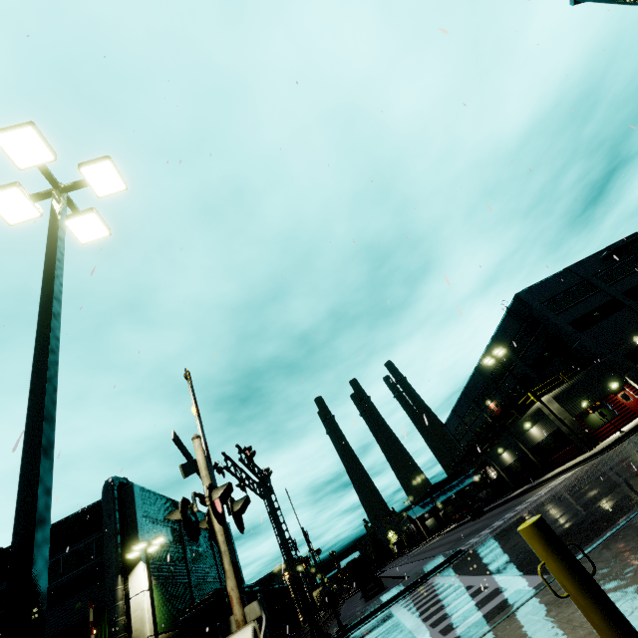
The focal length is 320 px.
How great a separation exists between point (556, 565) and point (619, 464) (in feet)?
55.2

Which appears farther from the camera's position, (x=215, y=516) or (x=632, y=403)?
(x=632, y=403)

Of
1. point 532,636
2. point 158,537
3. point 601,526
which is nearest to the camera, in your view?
point 532,636

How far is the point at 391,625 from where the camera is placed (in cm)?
1212

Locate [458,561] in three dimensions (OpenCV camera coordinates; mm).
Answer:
(7282, 12710, 16703)

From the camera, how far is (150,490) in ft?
92.7

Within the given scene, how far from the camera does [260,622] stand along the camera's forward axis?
25422mm

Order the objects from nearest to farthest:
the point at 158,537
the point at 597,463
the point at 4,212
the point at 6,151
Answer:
the point at 6,151
the point at 4,212
the point at 597,463
the point at 158,537

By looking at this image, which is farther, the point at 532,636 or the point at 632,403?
the point at 632,403

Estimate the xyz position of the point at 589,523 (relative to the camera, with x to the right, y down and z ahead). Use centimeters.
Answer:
(709, 537, 836)

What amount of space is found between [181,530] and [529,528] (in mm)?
37082

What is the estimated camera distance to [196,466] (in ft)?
21.8

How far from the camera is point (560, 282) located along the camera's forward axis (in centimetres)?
3653

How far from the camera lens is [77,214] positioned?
7.13m

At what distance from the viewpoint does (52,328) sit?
4.12 meters

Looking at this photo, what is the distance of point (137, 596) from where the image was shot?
21.5 metres

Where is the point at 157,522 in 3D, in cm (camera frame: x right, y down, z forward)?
(-1395, 1755, 2747)

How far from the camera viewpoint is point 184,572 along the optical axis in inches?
1113

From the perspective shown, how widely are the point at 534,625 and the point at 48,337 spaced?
7.43 meters

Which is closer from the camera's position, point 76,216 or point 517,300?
point 76,216

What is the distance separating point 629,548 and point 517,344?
1570 inches

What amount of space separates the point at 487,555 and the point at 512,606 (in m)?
9.86

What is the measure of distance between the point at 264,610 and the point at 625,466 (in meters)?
14.9
